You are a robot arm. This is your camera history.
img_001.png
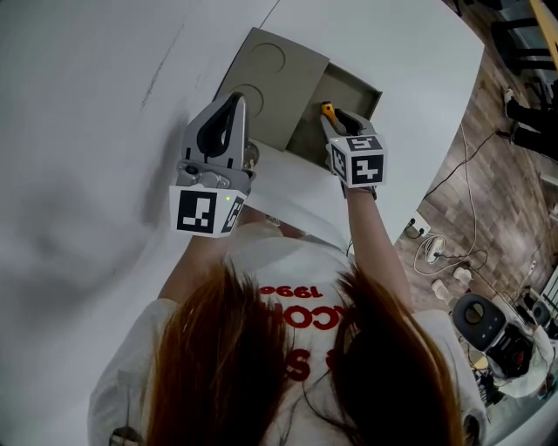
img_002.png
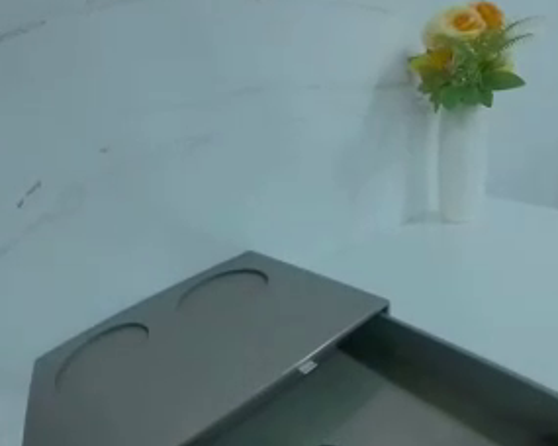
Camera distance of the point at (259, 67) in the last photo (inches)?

About 12.1 inches.

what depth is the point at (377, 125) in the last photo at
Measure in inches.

About 15.8 inches.

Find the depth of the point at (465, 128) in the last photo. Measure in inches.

About 14.7 inches.

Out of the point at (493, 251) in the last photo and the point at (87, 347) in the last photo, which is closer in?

The point at (87, 347) in the last photo.

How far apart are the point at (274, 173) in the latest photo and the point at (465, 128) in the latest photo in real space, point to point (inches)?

About 10.5 inches.

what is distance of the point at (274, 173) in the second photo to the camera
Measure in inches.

About 13.0 inches.

